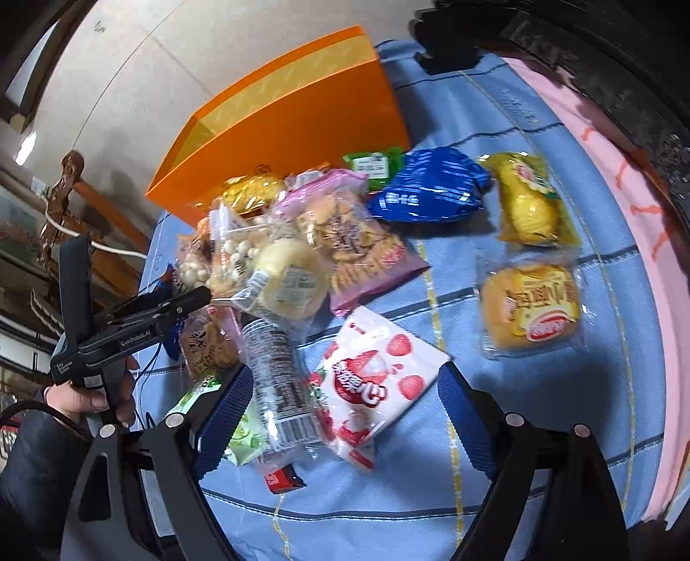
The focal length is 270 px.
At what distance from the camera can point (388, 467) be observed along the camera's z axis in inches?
6.62

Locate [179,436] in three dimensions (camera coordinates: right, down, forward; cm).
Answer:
(-5.1, 4.3, 6.0)

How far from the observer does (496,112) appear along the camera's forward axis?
0.230 metres

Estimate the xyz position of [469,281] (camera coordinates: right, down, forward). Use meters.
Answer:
(0.095, -0.010, 0.190)

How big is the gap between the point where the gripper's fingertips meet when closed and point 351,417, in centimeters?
7.0

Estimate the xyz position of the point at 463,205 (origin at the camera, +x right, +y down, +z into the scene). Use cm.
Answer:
(8.4, -6.3, 17.1)

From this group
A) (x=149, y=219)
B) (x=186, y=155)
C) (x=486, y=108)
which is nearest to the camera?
(x=486, y=108)

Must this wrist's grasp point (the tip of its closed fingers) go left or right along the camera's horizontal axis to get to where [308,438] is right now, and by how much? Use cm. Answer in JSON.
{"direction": "left", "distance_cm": 2.8}

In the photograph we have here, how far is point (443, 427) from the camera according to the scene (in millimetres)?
164

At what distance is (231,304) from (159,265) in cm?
30.1

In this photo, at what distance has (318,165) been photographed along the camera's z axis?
10.60 inches

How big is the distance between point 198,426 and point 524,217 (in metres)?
0.218

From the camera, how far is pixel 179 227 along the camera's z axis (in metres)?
0.412

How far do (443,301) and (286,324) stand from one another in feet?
0.401

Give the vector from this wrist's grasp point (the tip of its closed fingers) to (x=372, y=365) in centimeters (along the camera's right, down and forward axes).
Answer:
(1.8, 1.7, 6.3)

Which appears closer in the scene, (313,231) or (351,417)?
(351,417)

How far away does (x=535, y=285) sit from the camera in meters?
0.134

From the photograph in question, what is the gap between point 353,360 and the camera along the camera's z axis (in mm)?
202

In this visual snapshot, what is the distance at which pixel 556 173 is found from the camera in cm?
18.1

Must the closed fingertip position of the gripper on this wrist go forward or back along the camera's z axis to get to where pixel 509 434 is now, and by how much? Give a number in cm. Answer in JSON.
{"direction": "back", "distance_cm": 6.8}

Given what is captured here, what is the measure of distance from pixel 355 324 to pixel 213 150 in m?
0.231

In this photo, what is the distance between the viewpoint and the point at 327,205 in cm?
19.6

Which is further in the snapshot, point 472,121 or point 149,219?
point 149,219

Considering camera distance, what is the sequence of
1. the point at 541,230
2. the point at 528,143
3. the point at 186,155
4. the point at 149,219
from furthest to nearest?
the point at 149,219 > the point at 186,155 > the point at 528,143 > the point at 541,230

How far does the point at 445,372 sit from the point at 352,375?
104 mm

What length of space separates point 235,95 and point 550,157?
0.472m

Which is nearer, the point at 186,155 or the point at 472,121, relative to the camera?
the point at 472,121
